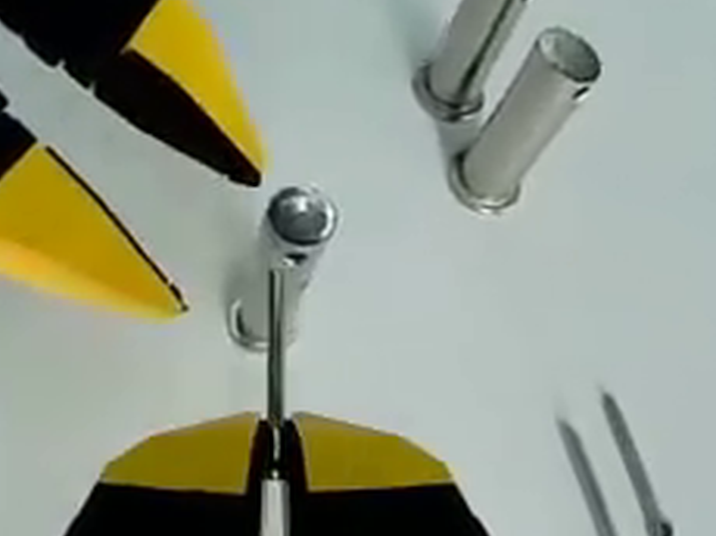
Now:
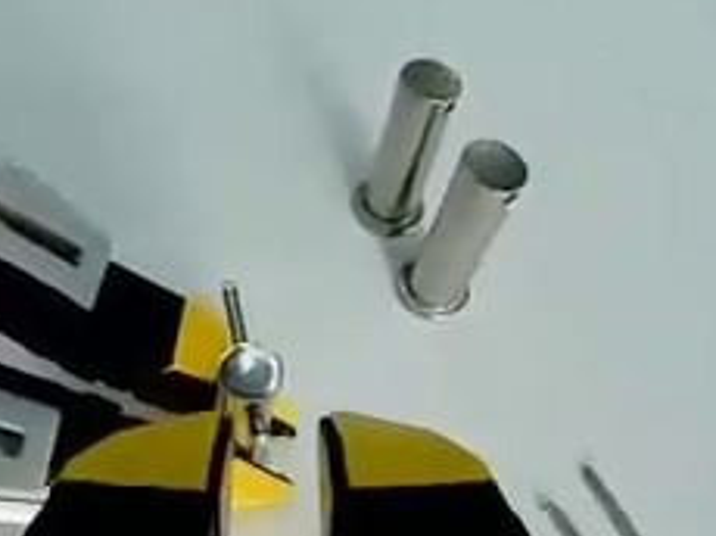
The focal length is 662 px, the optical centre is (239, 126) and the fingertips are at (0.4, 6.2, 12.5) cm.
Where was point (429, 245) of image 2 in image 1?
[485, 136]
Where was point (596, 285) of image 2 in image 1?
[643, 211]
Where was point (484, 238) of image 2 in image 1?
[543, 136]
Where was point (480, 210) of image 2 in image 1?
[545, 105]
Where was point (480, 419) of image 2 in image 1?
[511, 326]
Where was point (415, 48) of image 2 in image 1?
out of view
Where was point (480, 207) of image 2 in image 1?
[546, 101]
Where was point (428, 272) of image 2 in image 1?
[480, 163]
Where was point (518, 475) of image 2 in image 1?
[540, 388]
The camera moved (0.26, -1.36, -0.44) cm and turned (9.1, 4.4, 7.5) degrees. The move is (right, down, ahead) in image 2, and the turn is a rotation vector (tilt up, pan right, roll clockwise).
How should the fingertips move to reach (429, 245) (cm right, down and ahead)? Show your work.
Match in image 1: (485, 136)
Lens distortion: too large to triangulate
Estimated depth ≈ 19.5 cm
Right of the camera ≈ 5.8 cm
Down from the camera ≈ 3.6 cm
Offset = (right, down, depth) - fingertips = (5.8, 3.6, 19.5) - (0.4, 6.2, 12.5) = (5.4, -2.6, 7.0) cm
Between the fingers? no
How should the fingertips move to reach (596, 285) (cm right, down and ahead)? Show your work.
Match in image 1: (643, 211)
Lens distortion: too large to triangulate
Estimated depth ≈ 21.7 cm
Right of the camera ≈ 13.4 cm
Down from the camera ≈ 5.9 cm
Offset = (right, down, depth) - fingertips = (13.4, 5.9, 21.7) - (0.4, 6.2, 12.5) = (13.0, -0.3, 9.2) cm
Between the fingers? no
